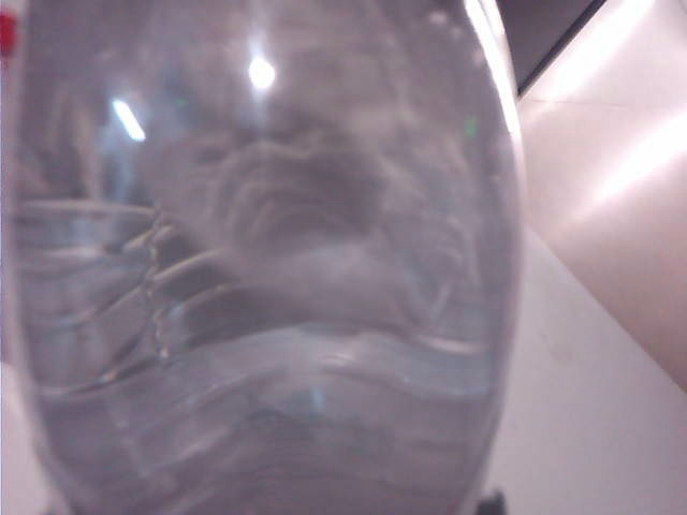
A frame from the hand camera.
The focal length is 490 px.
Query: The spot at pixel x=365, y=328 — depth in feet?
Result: 0.9 ft.
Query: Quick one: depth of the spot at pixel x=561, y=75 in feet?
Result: 8.3 ft.
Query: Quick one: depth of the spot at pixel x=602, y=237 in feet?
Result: 6.4 ft.
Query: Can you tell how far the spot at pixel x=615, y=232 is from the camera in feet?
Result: 6.6 ft.
